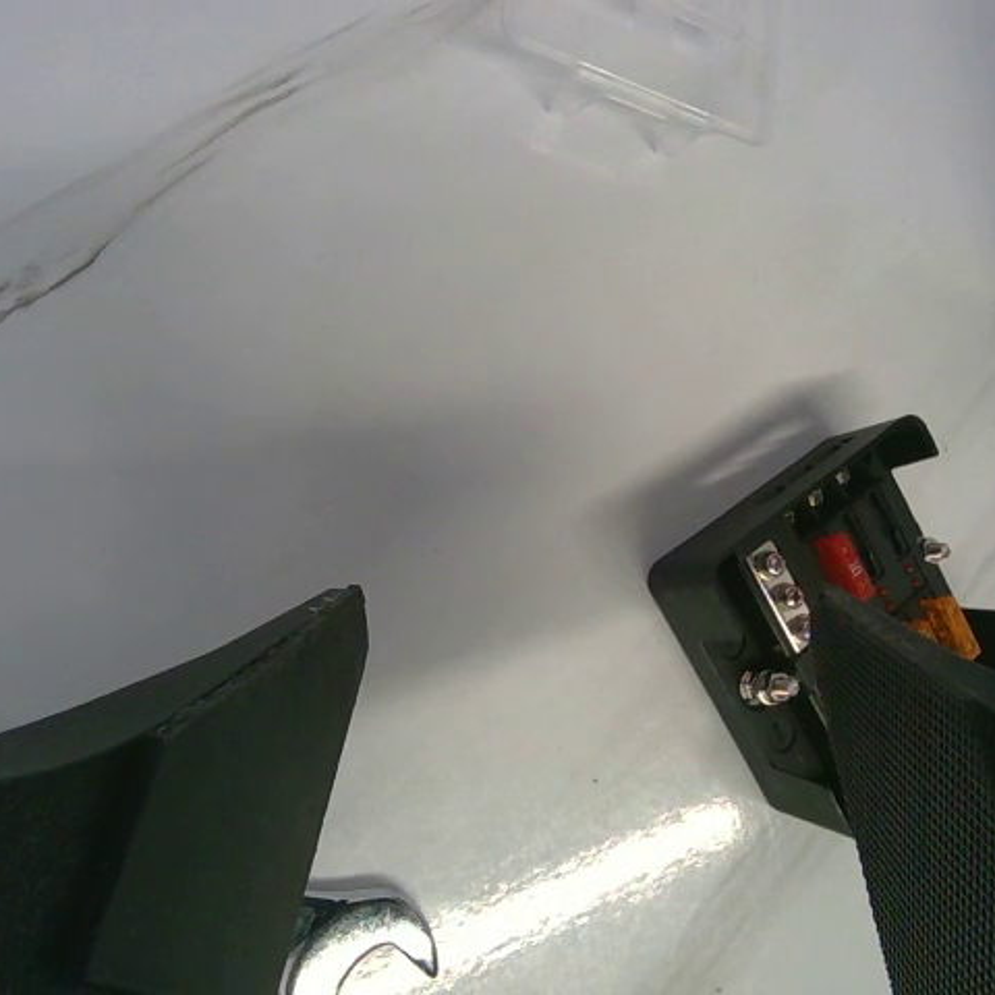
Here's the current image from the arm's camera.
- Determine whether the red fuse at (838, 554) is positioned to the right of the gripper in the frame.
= yes
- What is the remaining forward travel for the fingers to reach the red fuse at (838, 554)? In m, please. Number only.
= 0.043
